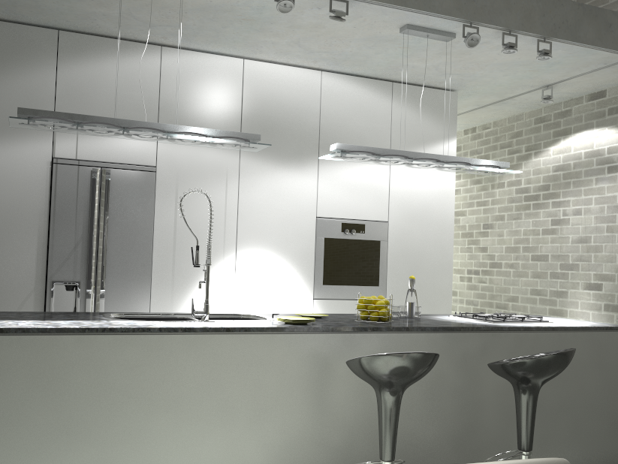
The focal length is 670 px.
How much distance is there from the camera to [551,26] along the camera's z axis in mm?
4809

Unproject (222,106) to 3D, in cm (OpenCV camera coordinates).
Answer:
(-70, -101, 539)

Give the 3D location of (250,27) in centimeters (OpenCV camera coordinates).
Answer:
(-42, -147, 479)

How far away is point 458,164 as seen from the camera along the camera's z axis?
4.64 meters

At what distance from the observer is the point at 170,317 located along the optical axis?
4.07m

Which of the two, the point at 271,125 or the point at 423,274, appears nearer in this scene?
the point at 271,125

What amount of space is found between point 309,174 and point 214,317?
1906 millimetres

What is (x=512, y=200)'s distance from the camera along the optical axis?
7.16 metres

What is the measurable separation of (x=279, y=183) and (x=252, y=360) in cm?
237

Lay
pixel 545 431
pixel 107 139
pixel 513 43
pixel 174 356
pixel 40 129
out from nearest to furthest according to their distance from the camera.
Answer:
pixel 174 356 → pixel 40 129 → pixel 545 431 → pixel 513 43 → pixel 107 139

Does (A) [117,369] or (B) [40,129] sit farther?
(B) [40,129]

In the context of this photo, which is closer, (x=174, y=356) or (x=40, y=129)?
(x=174, y=356)

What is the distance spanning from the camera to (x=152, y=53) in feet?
17.0

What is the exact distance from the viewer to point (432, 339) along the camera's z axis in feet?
12.7

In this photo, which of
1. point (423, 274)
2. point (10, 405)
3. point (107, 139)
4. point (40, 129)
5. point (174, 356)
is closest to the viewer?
point (10, 405)

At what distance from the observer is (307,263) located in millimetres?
5641

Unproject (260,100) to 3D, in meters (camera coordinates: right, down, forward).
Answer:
(-0.40, -1.09, 5.53)

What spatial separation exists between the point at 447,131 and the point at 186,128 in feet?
9.92

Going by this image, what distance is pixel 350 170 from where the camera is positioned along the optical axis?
5.83m

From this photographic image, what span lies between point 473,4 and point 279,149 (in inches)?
74.9

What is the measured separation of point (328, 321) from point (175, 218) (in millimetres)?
1834

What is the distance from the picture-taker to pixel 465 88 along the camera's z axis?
6214 millimetres

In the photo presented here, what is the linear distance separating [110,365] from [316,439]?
3.85 ft
